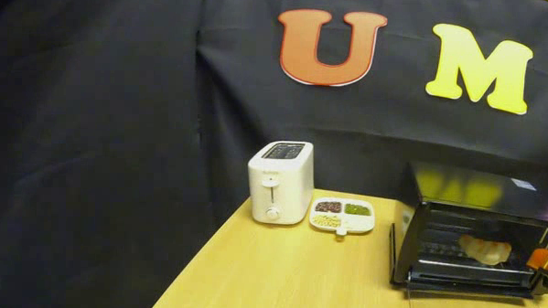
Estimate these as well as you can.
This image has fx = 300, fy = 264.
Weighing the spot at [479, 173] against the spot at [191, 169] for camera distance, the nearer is the spot at [479, 173].
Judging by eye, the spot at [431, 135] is 76.6 cm from the camera.
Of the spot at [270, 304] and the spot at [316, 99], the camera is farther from the spot at [316, 99].
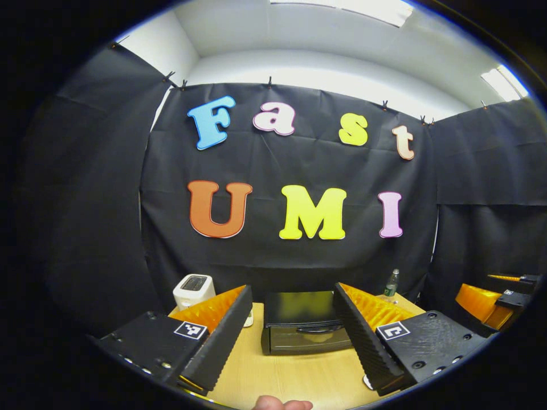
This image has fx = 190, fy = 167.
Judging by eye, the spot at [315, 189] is 83.9 cm from the camera.
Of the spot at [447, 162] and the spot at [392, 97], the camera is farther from the spot at [392, 97].
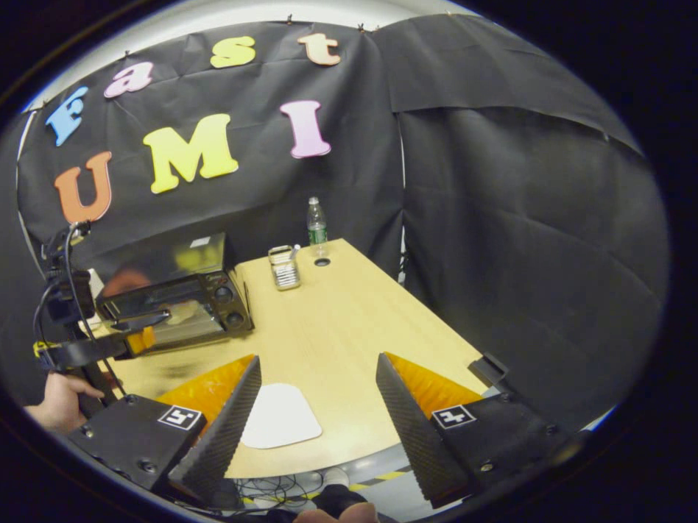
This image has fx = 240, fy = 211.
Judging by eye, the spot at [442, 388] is 9.2 cm from the camera.
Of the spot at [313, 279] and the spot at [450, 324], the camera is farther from the spot at [450, 324].
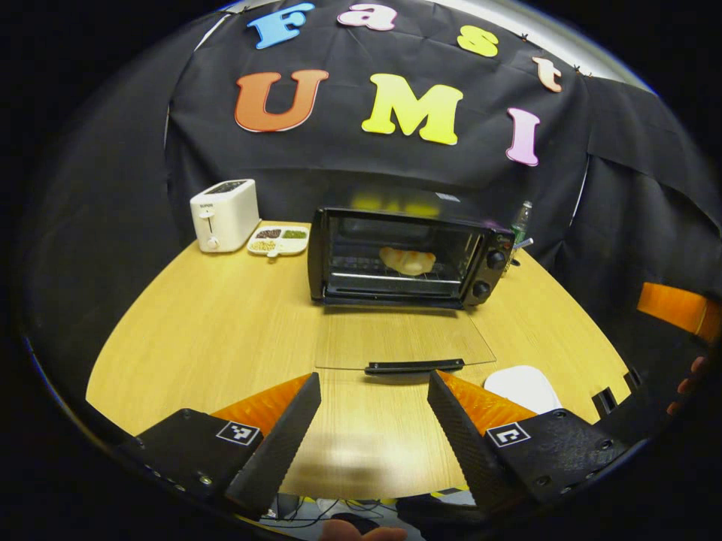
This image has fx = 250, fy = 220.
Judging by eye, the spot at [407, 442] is 21.0 cm from the camera.
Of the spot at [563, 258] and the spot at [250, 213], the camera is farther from the spot at [563, 258].
